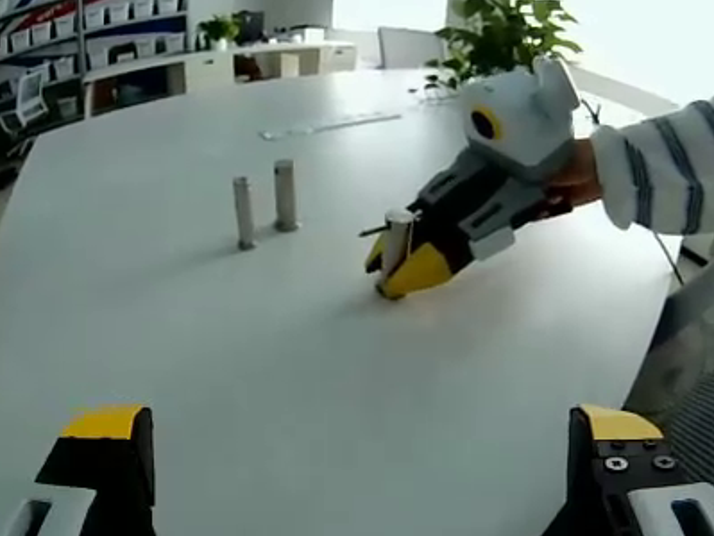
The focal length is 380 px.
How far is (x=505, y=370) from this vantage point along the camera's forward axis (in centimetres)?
22.9

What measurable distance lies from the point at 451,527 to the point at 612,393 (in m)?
0.148

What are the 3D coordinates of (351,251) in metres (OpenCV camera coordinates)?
(-0.005, -0.015, 0.331)

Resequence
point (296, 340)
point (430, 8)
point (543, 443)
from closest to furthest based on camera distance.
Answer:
point (543, 443) → point (296, 340) → point (430, 8)

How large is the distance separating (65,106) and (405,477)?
507.6 cm

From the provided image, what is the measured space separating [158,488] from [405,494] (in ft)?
0.412

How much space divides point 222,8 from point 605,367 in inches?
222.38

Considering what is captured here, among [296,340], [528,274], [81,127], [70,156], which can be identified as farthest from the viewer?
[81,127]

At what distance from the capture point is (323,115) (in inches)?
27.88

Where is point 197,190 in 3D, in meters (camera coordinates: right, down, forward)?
(-0.190, -0.091, 0.418)

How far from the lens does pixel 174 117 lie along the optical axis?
0.713 m

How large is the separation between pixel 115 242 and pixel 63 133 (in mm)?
672

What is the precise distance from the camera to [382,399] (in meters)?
0.211

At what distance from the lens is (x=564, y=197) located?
260 millimetres

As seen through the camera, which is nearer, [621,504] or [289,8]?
[621,504]

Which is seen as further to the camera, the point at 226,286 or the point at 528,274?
the point at 528,274

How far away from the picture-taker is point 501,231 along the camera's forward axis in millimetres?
244

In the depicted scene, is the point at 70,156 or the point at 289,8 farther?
the point at 289,8

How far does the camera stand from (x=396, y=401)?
0.211m

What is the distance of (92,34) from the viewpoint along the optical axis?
3196 mm

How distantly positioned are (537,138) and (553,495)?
218 millimetres

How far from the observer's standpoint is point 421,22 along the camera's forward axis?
9.645 ft

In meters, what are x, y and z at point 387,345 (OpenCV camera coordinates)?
(0.020, 0.051, 0.246)
